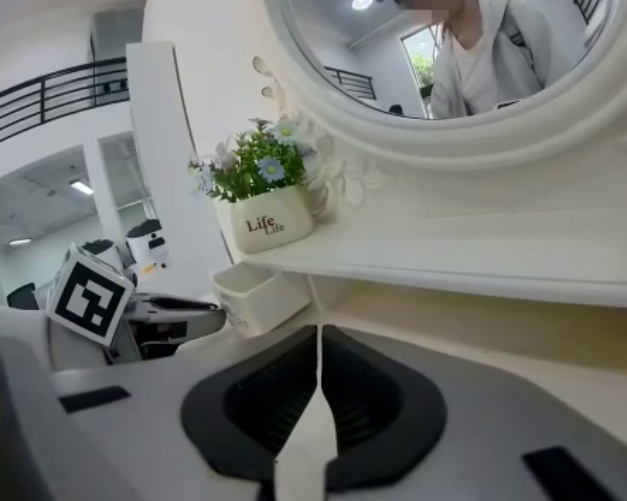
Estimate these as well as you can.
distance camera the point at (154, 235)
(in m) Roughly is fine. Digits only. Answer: 1.83
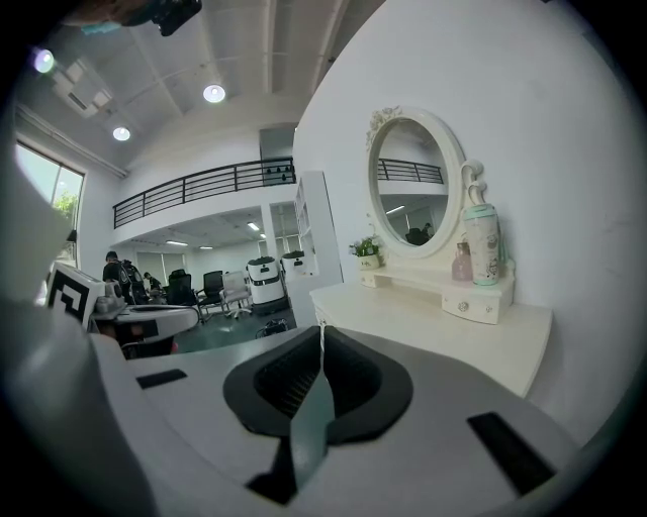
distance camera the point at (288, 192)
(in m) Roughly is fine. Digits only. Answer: 3.54
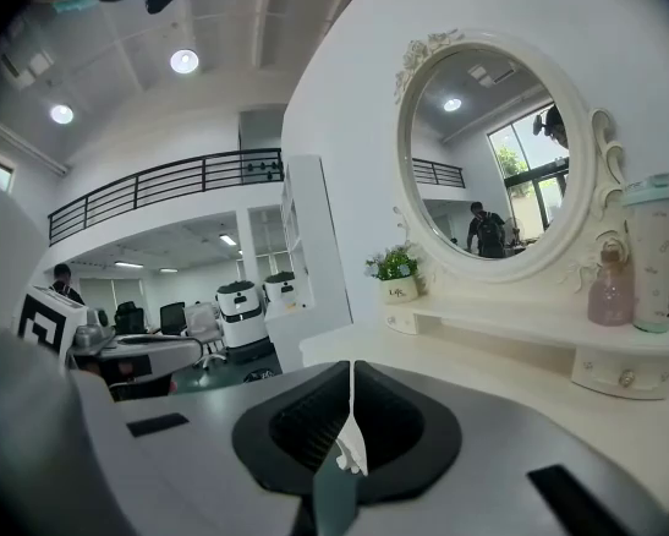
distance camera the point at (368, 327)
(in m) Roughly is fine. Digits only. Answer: 0.66
